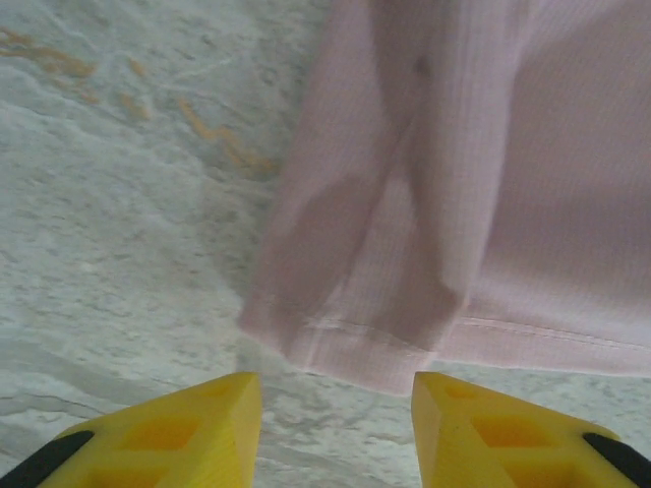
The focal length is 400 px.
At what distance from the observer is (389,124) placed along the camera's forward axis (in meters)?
0.10

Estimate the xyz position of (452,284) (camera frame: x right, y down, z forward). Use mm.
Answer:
(33, 11, 107)

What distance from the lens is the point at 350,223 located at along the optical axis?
4.27 inches

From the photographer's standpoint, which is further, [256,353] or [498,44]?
[256,353]

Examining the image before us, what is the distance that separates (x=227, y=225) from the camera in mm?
112

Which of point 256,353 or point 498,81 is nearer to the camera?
point 498,81

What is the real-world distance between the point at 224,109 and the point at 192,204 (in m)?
0.03

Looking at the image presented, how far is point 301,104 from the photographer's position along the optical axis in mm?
100

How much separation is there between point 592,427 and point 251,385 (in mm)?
63

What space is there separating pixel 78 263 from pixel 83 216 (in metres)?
0.02

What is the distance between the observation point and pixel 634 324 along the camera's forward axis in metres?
0.12

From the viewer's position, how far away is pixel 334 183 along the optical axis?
10.6cm

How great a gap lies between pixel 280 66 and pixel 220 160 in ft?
0.09

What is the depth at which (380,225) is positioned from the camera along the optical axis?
0.352ft

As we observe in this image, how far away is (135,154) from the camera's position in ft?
0.35

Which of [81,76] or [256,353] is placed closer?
[81,76]

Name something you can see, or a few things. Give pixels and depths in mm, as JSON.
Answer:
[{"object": "pink hem", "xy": [346, 351], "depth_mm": 116}]

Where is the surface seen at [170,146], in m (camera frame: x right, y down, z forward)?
(-0.042, -0.026, 0.104)
